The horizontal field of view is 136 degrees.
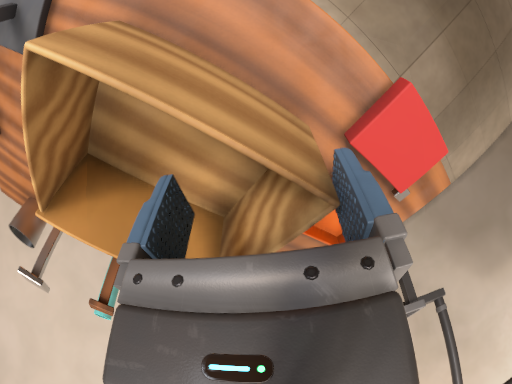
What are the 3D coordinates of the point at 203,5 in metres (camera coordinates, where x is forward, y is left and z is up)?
(0.110, 0.037, 0.133)

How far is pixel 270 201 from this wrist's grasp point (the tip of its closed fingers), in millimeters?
40

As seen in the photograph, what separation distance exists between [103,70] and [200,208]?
0.19 m

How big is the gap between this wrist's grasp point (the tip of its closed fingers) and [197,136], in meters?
0.08

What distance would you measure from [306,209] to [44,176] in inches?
7.52

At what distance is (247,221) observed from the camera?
188 mm

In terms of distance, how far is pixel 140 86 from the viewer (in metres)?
0.07

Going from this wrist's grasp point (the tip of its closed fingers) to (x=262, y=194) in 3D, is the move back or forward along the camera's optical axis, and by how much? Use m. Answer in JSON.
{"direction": "forward", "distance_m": 0.054}

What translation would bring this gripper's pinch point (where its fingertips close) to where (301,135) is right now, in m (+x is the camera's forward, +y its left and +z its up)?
(0.008, -0.031, 0.034)

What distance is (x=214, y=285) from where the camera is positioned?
0.203 ft

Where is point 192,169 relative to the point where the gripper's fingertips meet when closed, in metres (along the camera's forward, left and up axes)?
(0.066, 0.060, 0.017)

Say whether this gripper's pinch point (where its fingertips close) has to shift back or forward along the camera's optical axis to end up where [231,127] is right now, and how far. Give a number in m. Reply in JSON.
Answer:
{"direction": "back", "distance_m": 0.044}

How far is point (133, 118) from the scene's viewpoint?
15.7 centimetres

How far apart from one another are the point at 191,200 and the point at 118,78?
173 mm

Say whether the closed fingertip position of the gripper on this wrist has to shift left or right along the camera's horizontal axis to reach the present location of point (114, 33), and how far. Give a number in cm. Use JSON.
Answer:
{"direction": "left", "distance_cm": 8.4}

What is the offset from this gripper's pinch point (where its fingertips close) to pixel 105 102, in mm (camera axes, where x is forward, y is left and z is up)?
(12, 130, 73)

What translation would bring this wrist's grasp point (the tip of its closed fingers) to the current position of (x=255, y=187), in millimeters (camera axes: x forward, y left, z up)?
(73, 0, 0)

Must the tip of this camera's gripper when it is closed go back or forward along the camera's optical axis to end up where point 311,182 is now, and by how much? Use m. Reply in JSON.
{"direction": "back", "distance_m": 0.031}

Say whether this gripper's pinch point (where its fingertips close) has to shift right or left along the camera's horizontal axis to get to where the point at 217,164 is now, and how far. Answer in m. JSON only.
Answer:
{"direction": "left", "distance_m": 0.035}

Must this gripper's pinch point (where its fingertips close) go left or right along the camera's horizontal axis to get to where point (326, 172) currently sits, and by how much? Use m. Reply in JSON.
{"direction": "right", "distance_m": 0.042}
